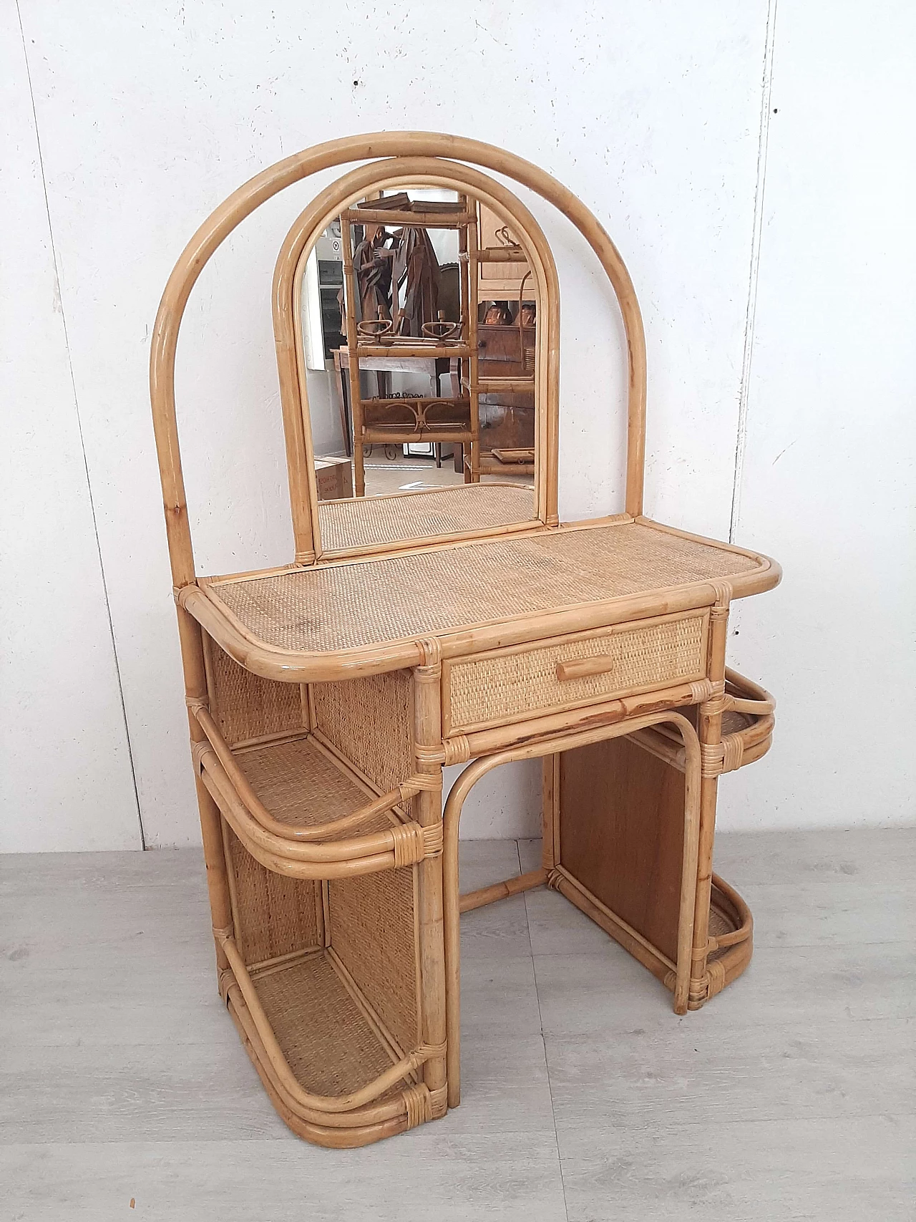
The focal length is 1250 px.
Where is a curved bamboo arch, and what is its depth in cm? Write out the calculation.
Pixel: (328, 162)
Opposite edges: (153, 352), (603, 231)
Apparent span = √((603 - 153)² + (352 - 231)²) = 466 px
Physical span ≈ 67.8 cm
Distance = focal length · physical span / apparent span = 1250 · 67.8 / 466 = 181.9 cm
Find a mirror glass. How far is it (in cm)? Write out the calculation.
Pixel: (420, 362)
Opposite edges: (408, 186), (435, 535)
Apparent span = √((435 - 408)² + (535 - 186)²) = 350 px
Physical span ≈ 57.0 cm
Distance = focal length · physical span / apparent span = 1250 · 57.0 / 350 = 203.6 cm
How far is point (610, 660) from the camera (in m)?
1.788
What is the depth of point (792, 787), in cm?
256.8
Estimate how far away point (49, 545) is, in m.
2.323
